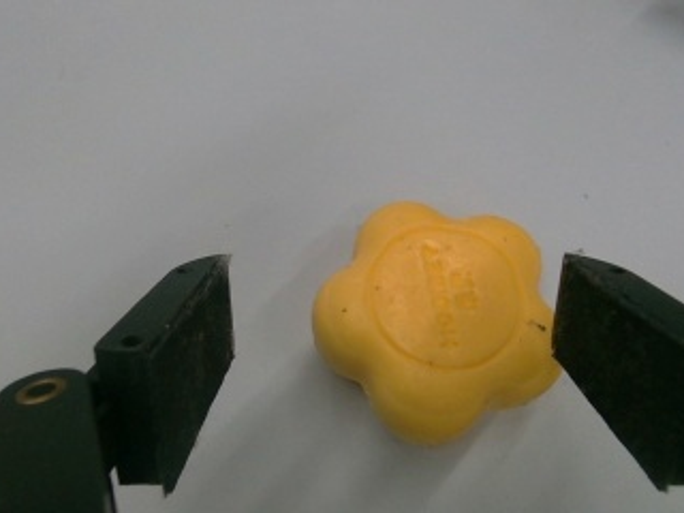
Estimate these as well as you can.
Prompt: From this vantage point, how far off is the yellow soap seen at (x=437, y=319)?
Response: 4.6 inches

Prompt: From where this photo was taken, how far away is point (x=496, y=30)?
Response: 8.4 inches

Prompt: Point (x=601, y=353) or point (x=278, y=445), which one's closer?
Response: point (x=601, y=353)

